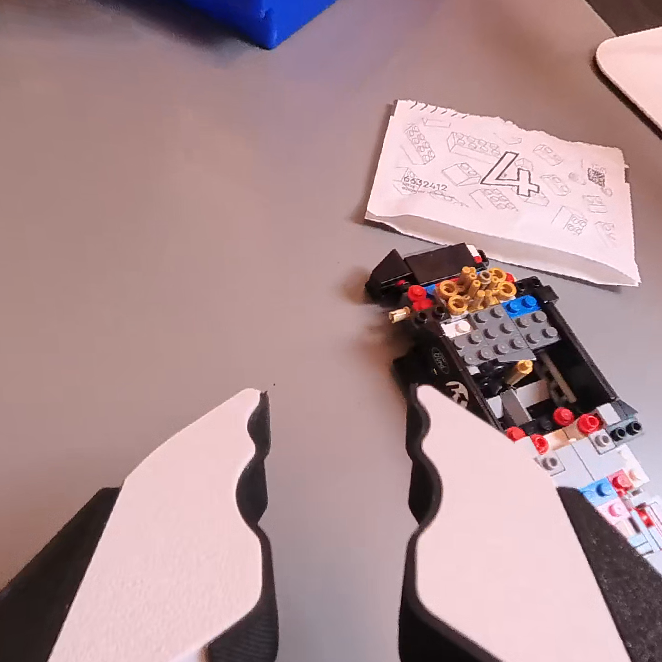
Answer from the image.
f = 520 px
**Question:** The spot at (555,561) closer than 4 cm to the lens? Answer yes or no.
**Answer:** No.

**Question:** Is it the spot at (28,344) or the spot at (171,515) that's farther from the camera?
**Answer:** Probably the spot at (28,344).

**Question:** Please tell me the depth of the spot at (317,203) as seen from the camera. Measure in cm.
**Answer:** It's roughly 27.5 cm from the lens.

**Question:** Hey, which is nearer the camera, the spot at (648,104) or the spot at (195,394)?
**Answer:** The spot at (195,394), I think.

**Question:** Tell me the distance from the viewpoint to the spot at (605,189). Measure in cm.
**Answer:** The spot at (605,189) sits about 30.4 cm away.

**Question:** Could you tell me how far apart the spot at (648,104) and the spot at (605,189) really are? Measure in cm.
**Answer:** My estimate is 9.3 cm.

